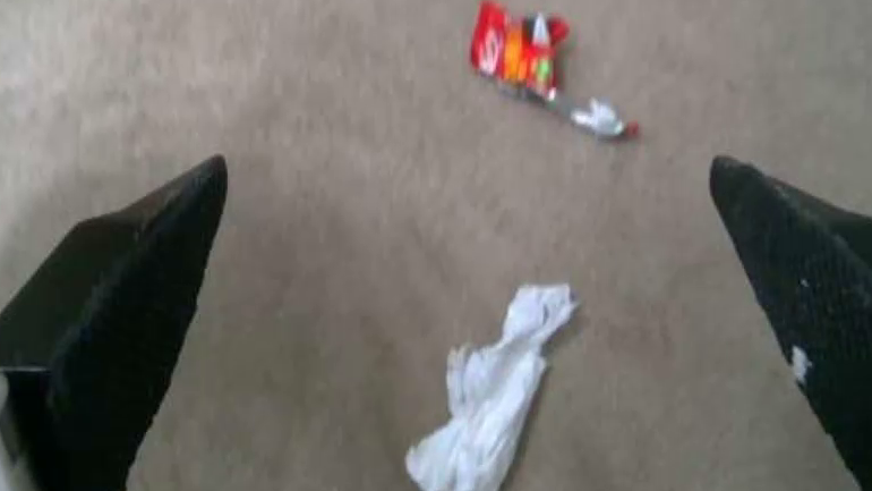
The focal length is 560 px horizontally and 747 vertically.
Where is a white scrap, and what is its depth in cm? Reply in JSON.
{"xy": [486, 407], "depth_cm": 25.9}
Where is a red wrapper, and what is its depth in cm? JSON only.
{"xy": [523, 58], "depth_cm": 33.7}
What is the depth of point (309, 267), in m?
0.318
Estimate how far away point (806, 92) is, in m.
0.290
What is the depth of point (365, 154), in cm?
34.0
